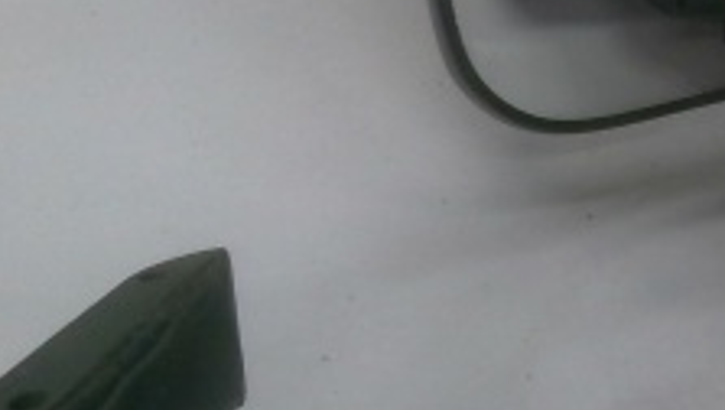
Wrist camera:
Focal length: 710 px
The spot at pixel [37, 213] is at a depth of 7.9 inches.
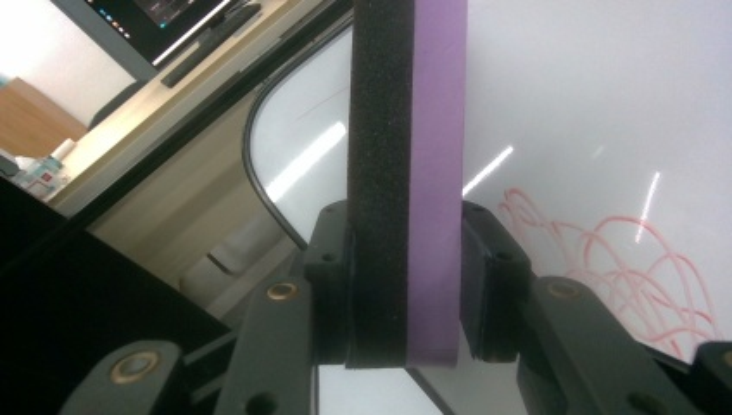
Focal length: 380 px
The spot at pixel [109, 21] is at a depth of 47.4 inches.
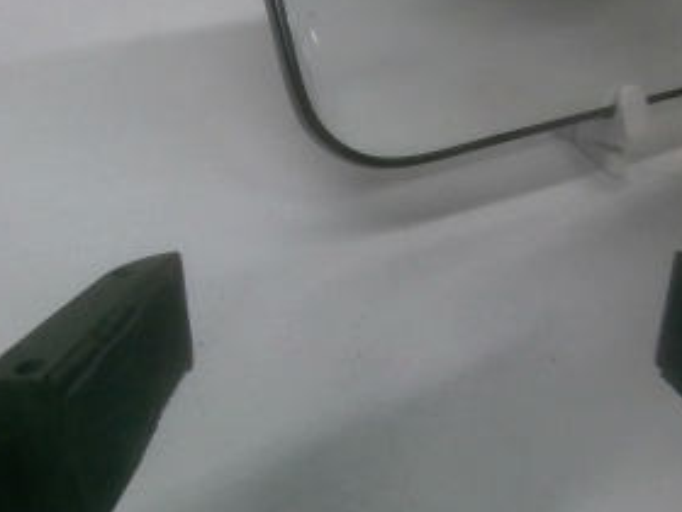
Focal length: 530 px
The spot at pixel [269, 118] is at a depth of 8.8 inches.
